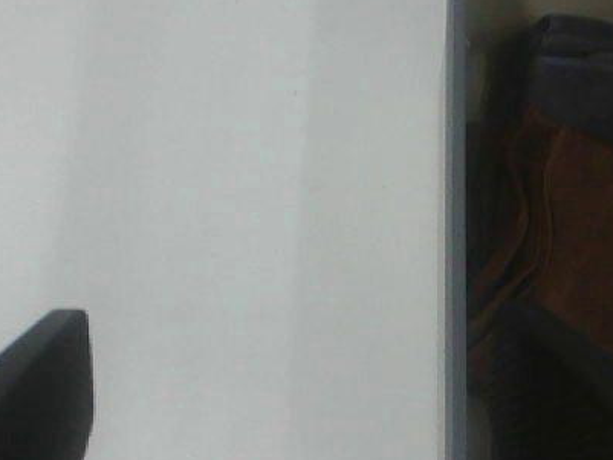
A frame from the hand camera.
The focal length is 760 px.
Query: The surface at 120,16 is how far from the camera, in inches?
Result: 21.0 inches
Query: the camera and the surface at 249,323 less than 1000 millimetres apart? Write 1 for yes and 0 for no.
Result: 1
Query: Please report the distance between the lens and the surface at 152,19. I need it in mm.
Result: 530 millimetres
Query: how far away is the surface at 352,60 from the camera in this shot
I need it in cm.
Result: 51.3 centimetres
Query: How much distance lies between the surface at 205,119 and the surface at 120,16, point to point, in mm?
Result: 104 millimetres
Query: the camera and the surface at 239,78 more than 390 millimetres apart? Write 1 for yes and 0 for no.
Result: 1
